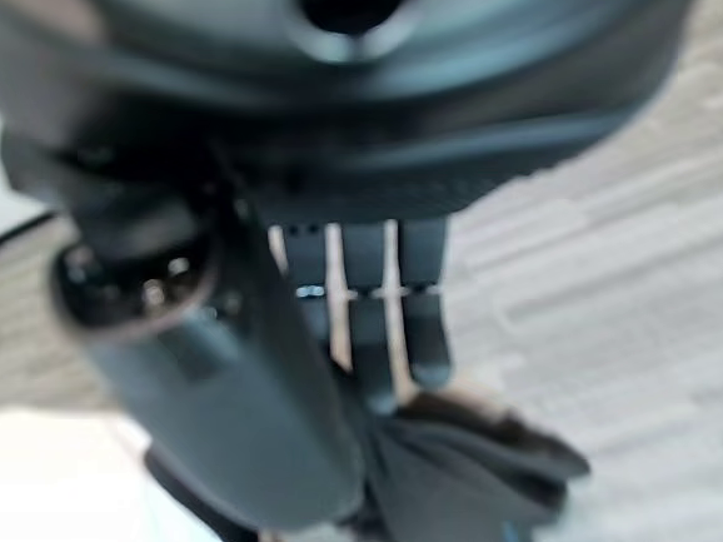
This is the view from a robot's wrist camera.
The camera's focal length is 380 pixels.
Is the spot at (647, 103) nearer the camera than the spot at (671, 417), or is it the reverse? The spot at (647, 103).
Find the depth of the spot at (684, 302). About 699 mm.
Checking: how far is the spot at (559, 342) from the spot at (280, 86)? About 791 mm.
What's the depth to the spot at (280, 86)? About 55 mm.
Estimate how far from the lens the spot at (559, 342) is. About 723 mm.
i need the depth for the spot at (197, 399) About 65 mm.
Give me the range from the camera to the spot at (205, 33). About 51 mm.
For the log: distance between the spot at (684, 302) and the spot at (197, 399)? About 890 mm.
